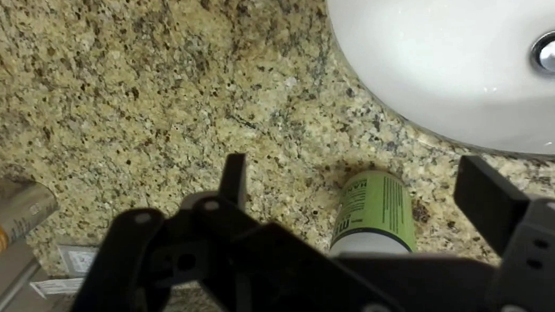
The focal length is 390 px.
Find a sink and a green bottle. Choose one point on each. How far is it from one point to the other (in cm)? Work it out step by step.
Sink: at (418, 47), depth ≈ 44.8 cm
Green bottle: at (373, 207), depth ≈ 31.6 cm
Gap across the image ≈ 17.7 cm
Depth gap = 44.8 - 31.6 = 13.2 cm
Total distance = sqrt(gap across the image^2 + depth gap^2) = sqrt(17.7^2 + 13.2^2) = 22.1 cm
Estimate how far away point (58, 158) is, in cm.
49.4
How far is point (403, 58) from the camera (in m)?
0.444
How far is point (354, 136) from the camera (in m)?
0.375
